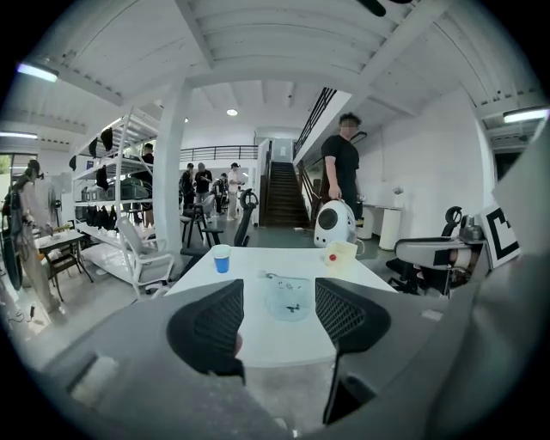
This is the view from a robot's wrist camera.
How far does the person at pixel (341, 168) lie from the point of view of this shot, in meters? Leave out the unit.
1.20
